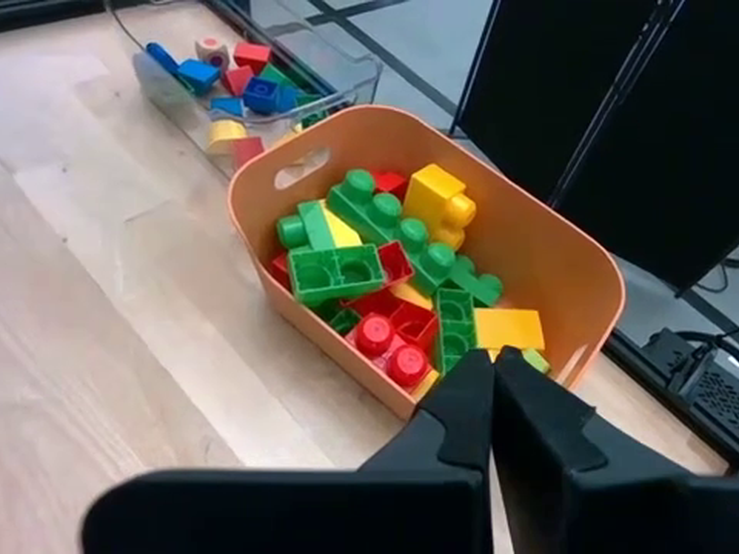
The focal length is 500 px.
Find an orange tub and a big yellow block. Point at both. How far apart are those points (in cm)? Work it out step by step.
Orange tub: at (527, 246), depth ~ 42.8 cm
Big yellow block: at (438, 202), depth ~ 42.2 cm
Gap across the image ~ 8.5 cm
Depth gap = 42.8 - 42.2 = 0.6 cm
Distance = sqrt(gap across the image**2 + depth gap**2) = sqrt(8.5**2 + 0.6**2) = 8.5 cm
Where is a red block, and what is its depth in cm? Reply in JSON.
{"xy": [250, 53], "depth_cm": 55.0}
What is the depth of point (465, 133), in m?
1.91
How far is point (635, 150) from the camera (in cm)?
141.3
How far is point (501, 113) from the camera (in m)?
1.71
